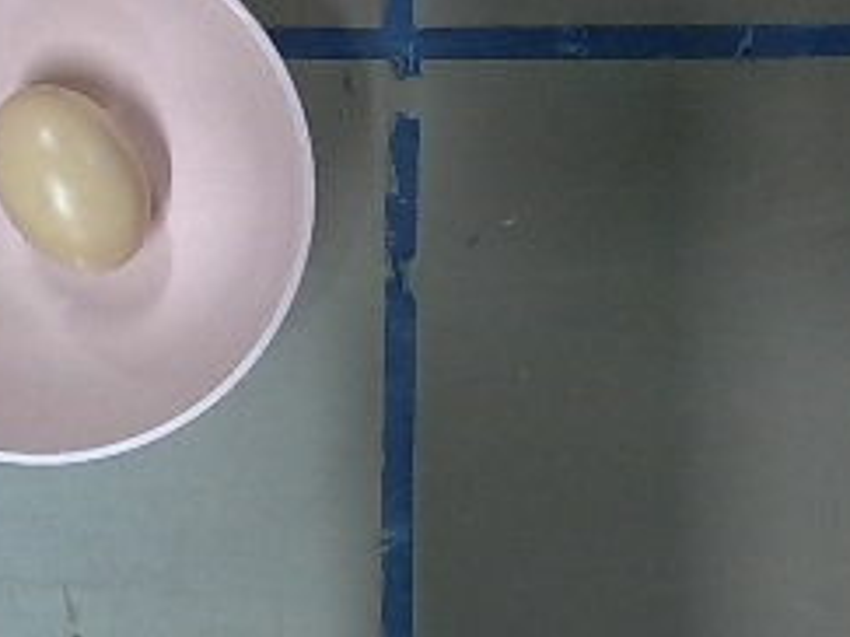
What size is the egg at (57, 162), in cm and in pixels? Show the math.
Real span ≈ 5.6 cm
Endpoints: (2, 107), (140, 246)
Span in the image = √((140 - 2)² + (246 - 107)²) = 196 px
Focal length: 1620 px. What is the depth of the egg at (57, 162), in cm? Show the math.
Distance = focal length × real span / span in the image = 1620 × 5.6 / 196 = 46.3 cm
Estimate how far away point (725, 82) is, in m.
0.496
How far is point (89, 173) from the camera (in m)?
0.460
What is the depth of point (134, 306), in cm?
49.5
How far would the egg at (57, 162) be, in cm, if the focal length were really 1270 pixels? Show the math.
Distance = focal length × real span / span in the image = 1270 × 5.6 / 196 = 36.3 cm
